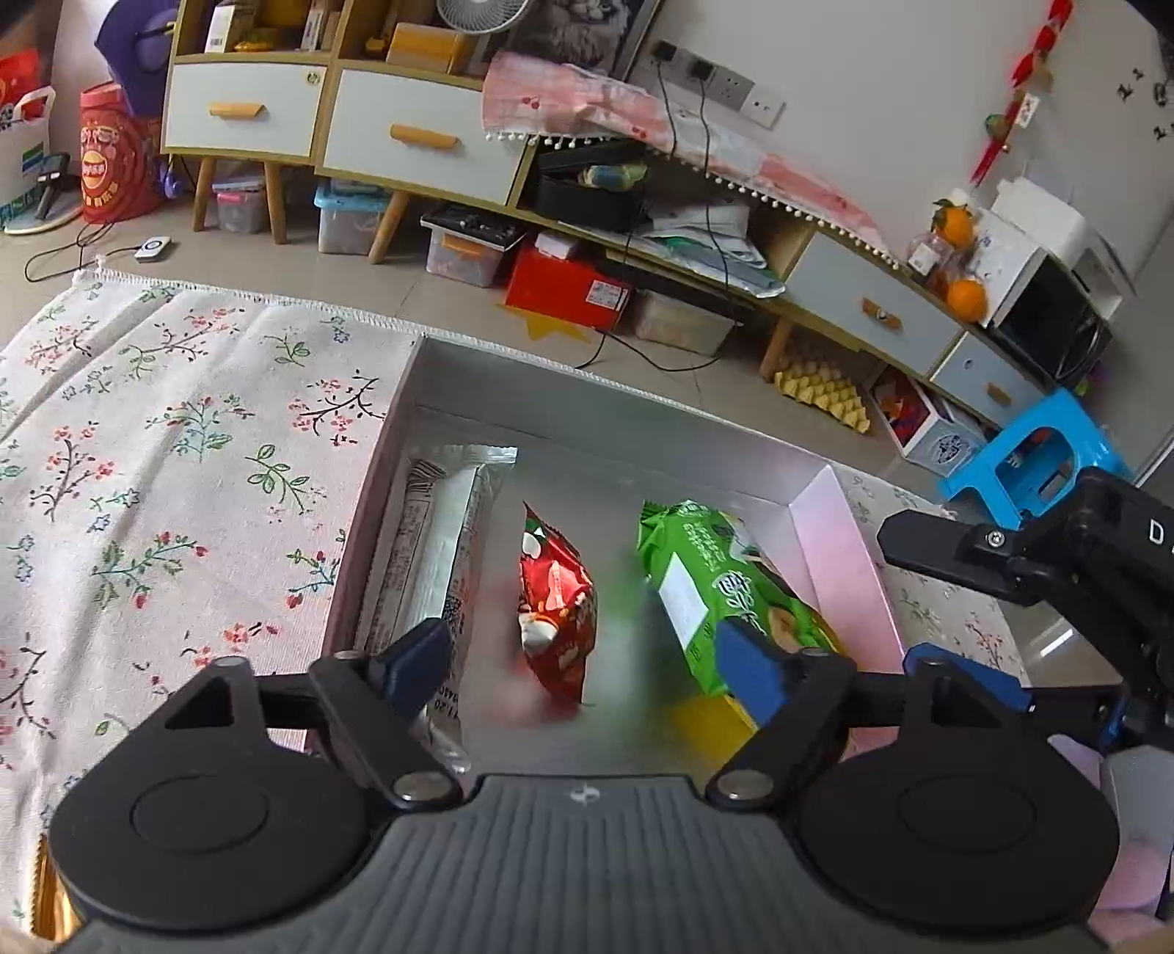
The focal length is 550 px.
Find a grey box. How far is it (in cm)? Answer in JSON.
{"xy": [587, 434], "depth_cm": 29.3}
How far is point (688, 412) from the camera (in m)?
0.290
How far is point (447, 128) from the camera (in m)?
0.750
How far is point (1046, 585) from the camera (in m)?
0.094
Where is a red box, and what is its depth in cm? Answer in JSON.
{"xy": [569, 287], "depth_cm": 98.5}
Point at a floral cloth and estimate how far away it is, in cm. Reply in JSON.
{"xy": [169, 456], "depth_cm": 19.8}
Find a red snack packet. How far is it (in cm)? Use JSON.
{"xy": [555, 595], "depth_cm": 18.4}
